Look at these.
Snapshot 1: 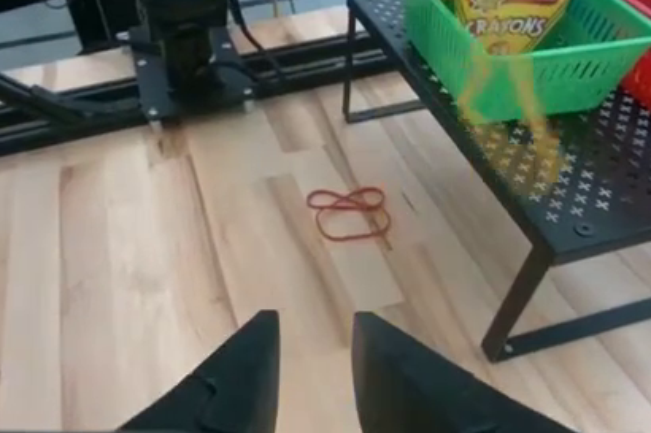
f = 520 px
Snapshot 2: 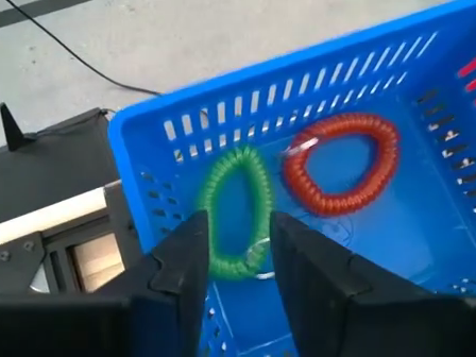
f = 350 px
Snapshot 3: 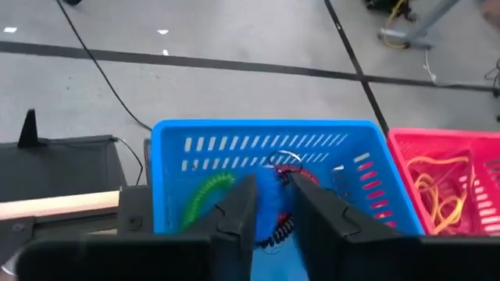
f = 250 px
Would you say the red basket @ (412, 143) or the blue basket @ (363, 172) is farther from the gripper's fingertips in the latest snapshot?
The red basket.

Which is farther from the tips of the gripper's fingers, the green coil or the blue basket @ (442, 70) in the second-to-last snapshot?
The blue basket.

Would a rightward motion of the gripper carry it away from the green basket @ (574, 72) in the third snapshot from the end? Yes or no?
No.

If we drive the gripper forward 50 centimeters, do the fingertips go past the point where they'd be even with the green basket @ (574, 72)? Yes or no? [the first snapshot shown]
Yes.

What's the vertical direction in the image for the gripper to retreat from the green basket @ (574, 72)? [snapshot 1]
Down.

